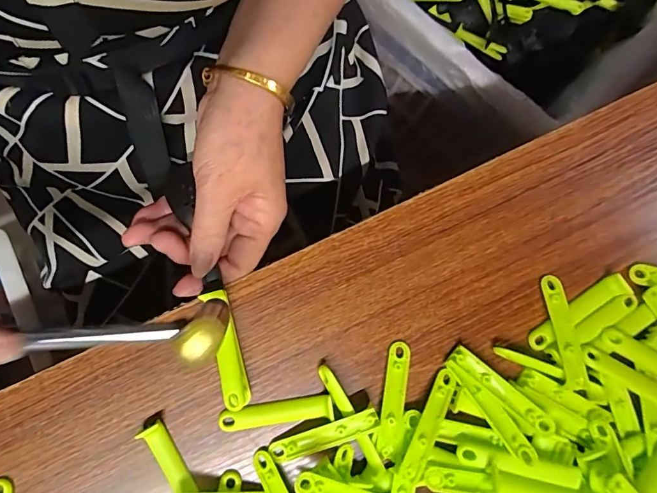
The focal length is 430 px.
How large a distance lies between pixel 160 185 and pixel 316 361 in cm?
18.7

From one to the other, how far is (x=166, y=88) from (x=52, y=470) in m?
0.277

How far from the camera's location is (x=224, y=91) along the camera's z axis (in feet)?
0.832

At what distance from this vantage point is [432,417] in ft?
0.954

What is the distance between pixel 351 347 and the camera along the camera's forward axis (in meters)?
0.299

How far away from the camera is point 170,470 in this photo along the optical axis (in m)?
0.275

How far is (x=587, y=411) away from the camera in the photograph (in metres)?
0.312

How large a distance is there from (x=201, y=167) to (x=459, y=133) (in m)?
0.522

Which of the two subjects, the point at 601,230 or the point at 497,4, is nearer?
the point at 601,230

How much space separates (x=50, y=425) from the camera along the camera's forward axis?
26.9 cm

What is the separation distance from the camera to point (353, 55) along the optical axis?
45.5 centimetres

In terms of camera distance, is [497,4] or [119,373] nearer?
[119,373]

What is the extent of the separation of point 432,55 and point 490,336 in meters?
0.409

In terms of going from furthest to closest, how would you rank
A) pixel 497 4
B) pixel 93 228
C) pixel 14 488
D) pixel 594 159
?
pixel 497 4, pixel 93 228, pixel 594 159, pixel 14 488

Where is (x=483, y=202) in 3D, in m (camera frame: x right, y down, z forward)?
(0.109, -0.032, 0.319)

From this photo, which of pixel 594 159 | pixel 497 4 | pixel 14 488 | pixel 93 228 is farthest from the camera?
pixel 497 4

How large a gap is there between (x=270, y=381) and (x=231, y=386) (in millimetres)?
30

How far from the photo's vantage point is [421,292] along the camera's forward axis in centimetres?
30.8

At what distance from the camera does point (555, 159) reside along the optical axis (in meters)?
0.332

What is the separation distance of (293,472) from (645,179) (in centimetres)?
33.0

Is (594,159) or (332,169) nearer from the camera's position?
(594,159)

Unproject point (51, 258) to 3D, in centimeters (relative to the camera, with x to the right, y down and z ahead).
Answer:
(-28.0, 1.2, 40.9)

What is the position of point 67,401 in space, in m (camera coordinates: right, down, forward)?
(-0.174, 0.103, 0.271)
